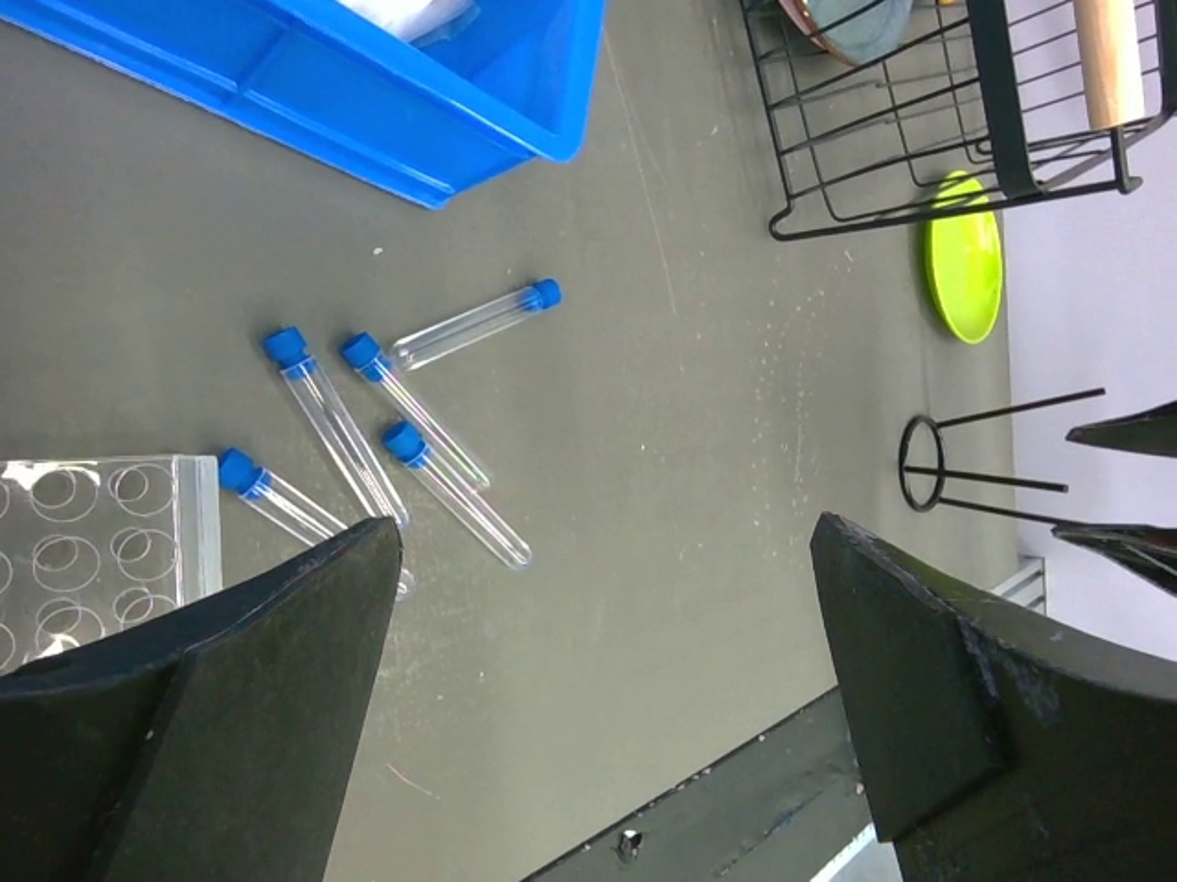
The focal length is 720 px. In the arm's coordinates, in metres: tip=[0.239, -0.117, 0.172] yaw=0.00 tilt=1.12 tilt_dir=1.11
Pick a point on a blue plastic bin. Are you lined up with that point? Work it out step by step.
Blue plastic bin: at (431, 120)
Spot straight below the gripper: (321, 517)
Gap right in the image ≈ 0.008 m
Gap up in the image ≈ 0.130 m
Image right, in the arm's axes = (cos(yaw), sin(yaw)) = (cos(0.00), sin(0.00)) = (1.000, 0.000)
Image up, in the arm's axes = (-sin(yaw), cos(yaw)) = (0.000, 1.000)
Move = gap right · image right + gap up · image up = 0.008 · (1.000, 0.000) + 0.130 · (0.000, 1.000) = (0.008, 0.130) m
Target = tip + move = (0.239, -0.117) + (0.008, 0.130) = (0.247, 0.013) m
Distance to move = √(0.008² + 0.130²) = 0.130 m
Lined up (within 0.02 m)? 0.130 ≥ 0.02, so no
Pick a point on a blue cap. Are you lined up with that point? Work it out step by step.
Blue cap: at (401, 440)
Spot straight below the gripper: (321, 517)
Gap right in the image ≈ 0.028 m
Gap up in the image ≈ 0.030 m
Image right, in the arm's axes = (cos(yaw), sin(yaw)) = (cos(0.00), sin(0.00)) = (1.000, 0.000)
Image up, in the arm's axes = (-sin(yaw), cos(yaw)) = (0.000, 1.000)
Move = gap right · image right + gap up · image up = 0.028 · (1.000, 0.000) + 0.030 · (0.000, 1.000) = (0.028, 0.030) m
Target = tip + move = (0.239, -0.117) + (0.028, 0.030) = (0.267, -0.087) m
Distance to move = √(0.028² + 0.030²) = 0.041 m
Lined up (within 0.02 m)? 0.041 ≥ 0.02, so no
